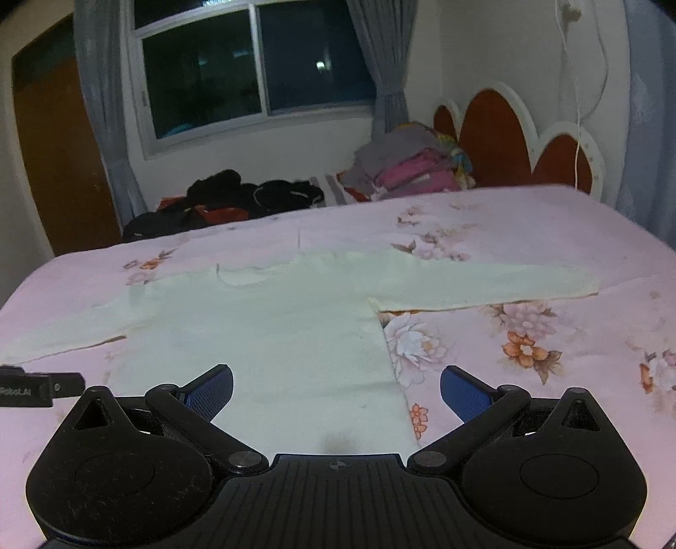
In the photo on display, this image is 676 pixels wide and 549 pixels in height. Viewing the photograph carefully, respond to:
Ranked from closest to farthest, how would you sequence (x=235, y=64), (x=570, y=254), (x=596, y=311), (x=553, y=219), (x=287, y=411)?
(x=287, y=411)
(x=596, y=311)
(x=570, y=254)
(x=553, y=219)
(x=235, y=64)

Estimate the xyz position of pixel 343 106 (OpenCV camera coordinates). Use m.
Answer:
(0.036, -1.249, 1.858)

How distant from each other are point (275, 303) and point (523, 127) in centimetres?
132.5

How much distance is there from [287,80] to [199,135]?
691 millimetres

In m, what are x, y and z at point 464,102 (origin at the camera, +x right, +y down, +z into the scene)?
(0.767, -1.148, 1.551)

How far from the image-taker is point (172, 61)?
4.812ft

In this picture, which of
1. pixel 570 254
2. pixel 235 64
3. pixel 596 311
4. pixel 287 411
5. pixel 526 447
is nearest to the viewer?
pixel 526 447

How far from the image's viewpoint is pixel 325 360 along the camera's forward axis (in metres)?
0.36

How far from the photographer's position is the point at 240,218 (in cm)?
133.7

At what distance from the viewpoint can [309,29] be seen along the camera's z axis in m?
1.52

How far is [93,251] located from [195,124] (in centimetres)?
149.9

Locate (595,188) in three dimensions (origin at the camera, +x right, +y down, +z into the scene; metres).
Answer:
(0.901, -0.363, 0.786)

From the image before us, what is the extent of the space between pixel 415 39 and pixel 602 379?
7.397ft

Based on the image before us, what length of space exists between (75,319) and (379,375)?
0.57 metres

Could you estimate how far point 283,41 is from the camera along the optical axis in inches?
61.23

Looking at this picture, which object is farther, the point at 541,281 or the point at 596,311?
the point at 541,281

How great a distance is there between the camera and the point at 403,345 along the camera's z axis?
0.37 m

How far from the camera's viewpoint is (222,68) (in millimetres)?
1593

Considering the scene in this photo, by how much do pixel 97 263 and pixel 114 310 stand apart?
281 millimetres

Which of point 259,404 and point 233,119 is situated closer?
point 259,404

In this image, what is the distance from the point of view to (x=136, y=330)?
1.381 ft

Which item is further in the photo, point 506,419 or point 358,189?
point 358,189

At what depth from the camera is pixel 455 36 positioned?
1.40 metres
